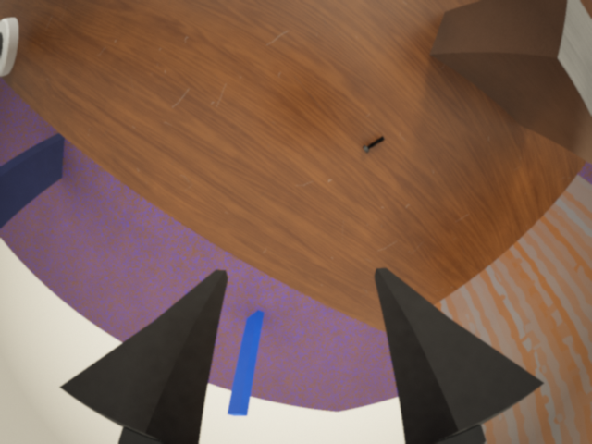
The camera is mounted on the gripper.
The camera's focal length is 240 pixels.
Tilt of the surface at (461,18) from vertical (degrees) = 0
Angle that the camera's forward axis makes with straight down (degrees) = 35
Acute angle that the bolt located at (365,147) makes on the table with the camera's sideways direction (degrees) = 38
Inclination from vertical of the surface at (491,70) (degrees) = 0
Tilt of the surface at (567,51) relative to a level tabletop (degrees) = 0
